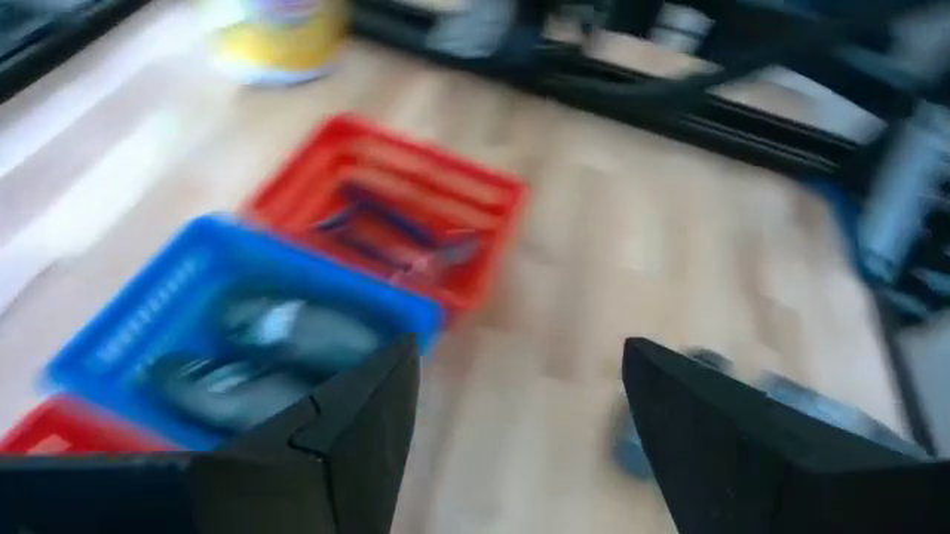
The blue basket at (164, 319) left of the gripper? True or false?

True

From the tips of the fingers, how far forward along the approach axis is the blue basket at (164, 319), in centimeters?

14.5 cm

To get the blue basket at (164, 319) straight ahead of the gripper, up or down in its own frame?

Down

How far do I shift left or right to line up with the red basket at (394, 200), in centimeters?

7.9 cm to the left

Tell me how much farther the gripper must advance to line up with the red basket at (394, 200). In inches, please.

11.1 in

